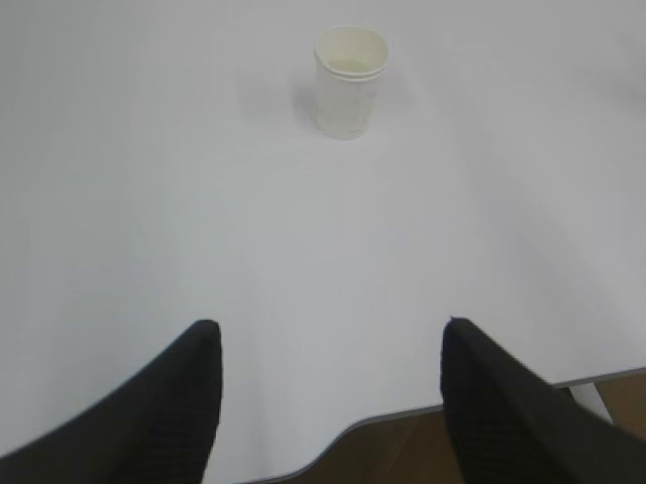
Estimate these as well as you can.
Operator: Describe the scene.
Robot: A white cup stands near the far side of a plain white tabletop. Two dark gripper fingers reach in from the bottom corners, and a brown floor shows beyond the table's edge. Nothing else is on the visible part of the table.
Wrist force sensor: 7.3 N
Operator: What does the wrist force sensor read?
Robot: The wrist force sensor reads 7.3 N.
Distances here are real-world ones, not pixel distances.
Operator: Now find how far the point at column 32, row 256 is from the point at column 85, row 385.
Robot: Approx. 4.8 in
Operator: How far is the point at column 107, row 172 from the paper cup at column 350, row 82?
Robot: Approx. 9.2 in
Operator: Range to the paper cup at column 350, row 82?
Robot: Approx. 17.3 in
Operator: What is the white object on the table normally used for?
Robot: Holding drinks
Operator: Tell me the distance from the viewpoint to the point at column 85, row 385.
Robot: Approx. 13.5 in
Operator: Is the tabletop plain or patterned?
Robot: Plain
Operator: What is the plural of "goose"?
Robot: Geese
